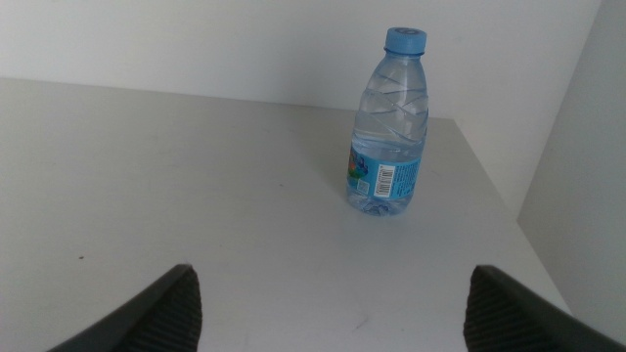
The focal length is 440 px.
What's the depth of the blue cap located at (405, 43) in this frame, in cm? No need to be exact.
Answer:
35 cm from the camera.
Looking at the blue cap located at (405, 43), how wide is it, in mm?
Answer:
The blue cap located at (405, 43): about 19 mm.
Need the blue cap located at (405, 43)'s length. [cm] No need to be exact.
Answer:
around 3 cm
